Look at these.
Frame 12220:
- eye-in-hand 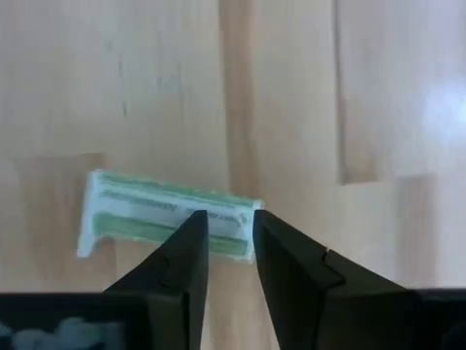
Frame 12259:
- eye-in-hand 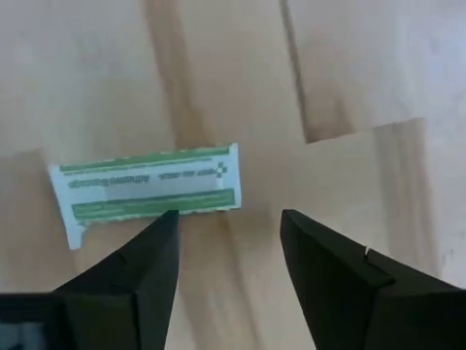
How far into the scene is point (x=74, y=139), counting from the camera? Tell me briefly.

About 3.9 inches from the camera.

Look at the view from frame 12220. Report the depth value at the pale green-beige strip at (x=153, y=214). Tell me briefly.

Depth: 4.3 inches.

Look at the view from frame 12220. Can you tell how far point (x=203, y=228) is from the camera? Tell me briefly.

Estimated at 3.5 inches.

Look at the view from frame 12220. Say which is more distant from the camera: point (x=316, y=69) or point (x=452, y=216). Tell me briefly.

I'd go with point (x=452, y=216).

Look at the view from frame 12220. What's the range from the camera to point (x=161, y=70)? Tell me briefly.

Its depth is about 4.2 inches.

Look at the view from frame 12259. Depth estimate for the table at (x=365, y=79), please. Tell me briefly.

Roughly 4.5 inches from the viewpoint.

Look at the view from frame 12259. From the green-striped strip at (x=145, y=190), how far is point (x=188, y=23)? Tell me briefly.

~2.2 inches

